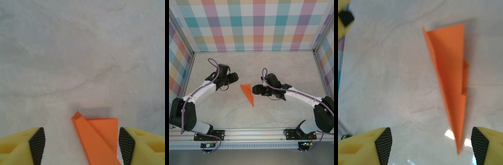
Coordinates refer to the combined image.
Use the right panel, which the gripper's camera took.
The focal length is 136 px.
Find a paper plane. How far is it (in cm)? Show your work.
Location: (450, 82)
Endpoints: (443, 27), (458, 154)
Span in the image = sqrt((458 - 443)**2 + (154 - 27)**2) = 128 px
Actual span ~ 19.4 cm
Distance from the camera = focal length * actual span / span in the image = 136 * 19.4 / 128 = 20.6 cm
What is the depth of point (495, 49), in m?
0.178
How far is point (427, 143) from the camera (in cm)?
24.5
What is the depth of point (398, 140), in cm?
29.7
